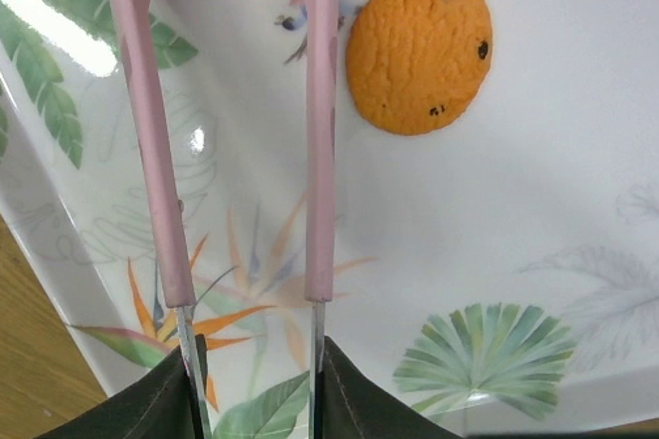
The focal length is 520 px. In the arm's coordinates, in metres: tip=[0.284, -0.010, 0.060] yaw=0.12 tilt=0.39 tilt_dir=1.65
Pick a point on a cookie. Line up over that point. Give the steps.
Cookie: pixel (420, 48)
Spot straight below the gripper: (260, 281)
Error right in the image ≈ 0.047 m
Error up in the image ≈ 0.078 m
Image right, in the arm's axes = (cos(yaw), sin(yaw)) = (cos(0.12), sin(0.12)) = (0.993, 0.120)
Image up, in the arm's axes = (-sin(yaw), cos(yaw)) = (-0.120, 0.993)
Move = error right × image right + error up × image up = 0.047 × (0.993, 0.120) + 0.078 × (-0.120, 0.993) = (0.037, 0.083) m
Goal = tip + move = (0.284, -0.010) + (0.037, 0.083) = (0.321, 0.073) m
Length of the move = √(0.037² + 0.083²) = 0.091 m
Lined up before the move (within 0.02 m)? 0.091 ≥ 0.02, so no
